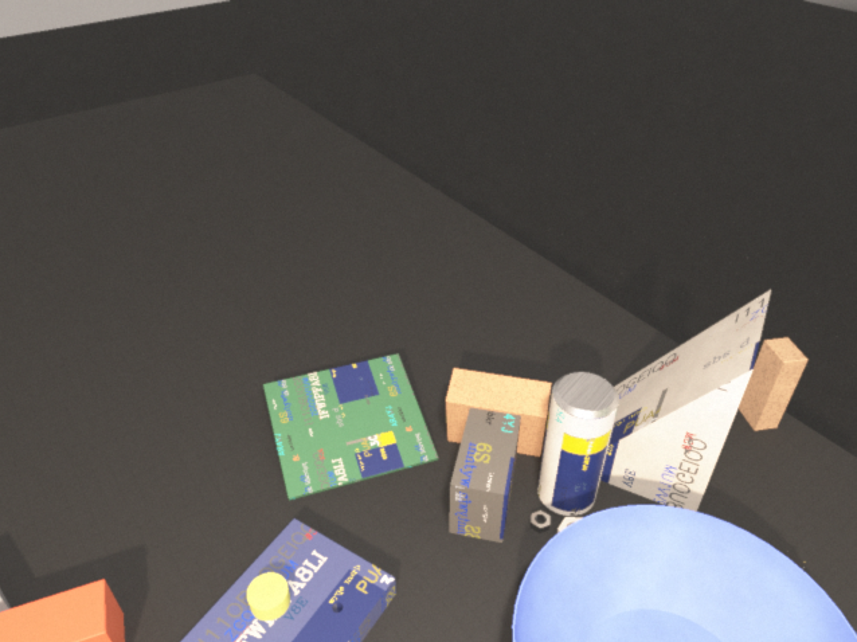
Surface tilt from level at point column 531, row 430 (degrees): 79
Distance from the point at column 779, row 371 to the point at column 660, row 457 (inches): 6.1
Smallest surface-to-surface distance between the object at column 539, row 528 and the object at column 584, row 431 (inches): 0.3
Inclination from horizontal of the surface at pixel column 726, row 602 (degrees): 44
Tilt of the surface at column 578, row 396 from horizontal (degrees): 0
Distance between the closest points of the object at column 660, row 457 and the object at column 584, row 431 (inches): 0.2
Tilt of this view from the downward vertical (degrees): 51
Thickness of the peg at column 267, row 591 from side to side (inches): 1.2
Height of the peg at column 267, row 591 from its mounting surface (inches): 0.6
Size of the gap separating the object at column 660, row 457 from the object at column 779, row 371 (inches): 1.5
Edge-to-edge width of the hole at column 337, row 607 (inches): 0.3
